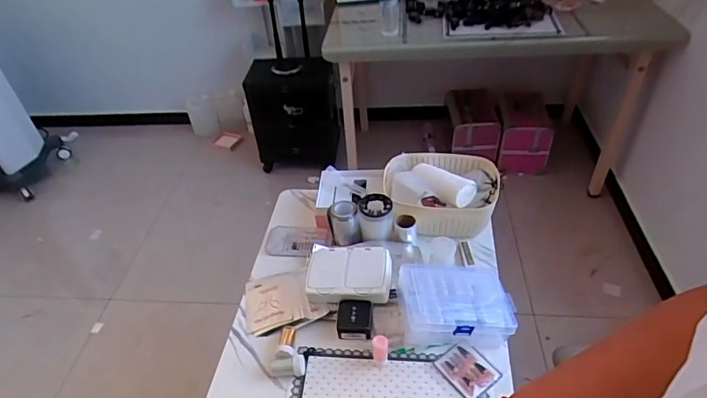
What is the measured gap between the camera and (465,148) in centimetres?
213.3

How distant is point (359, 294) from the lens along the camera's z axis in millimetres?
750

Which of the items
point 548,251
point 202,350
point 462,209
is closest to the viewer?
point 462,209

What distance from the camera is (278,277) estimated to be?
835 millimetres

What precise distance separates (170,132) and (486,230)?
220.8 cm

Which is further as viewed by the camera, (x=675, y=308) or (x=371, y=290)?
(x=371, y=290)

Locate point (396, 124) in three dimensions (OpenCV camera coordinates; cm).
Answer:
(22.4, -39.1, 245.0)

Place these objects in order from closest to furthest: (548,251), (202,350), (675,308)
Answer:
(675,308) < (202,350) < (548,251)

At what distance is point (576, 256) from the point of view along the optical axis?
181.4cm

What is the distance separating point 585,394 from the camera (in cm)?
40.2

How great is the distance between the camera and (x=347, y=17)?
1.94m

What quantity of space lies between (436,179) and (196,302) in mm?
1180

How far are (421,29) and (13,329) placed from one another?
1965 millimetres

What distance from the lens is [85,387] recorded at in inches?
54.76

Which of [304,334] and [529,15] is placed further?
[529,15]

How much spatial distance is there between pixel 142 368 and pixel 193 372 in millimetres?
162

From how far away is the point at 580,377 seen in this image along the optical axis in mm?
410

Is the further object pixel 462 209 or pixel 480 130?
pixel 480 130

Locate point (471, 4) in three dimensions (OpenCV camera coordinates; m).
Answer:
(0.397, -0.658, 1.600)

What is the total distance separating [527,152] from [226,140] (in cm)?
151.9

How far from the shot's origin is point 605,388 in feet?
1.32

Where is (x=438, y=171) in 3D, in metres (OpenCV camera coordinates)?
(0.168, -0.055, 0.930)

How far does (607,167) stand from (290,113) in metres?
1.35
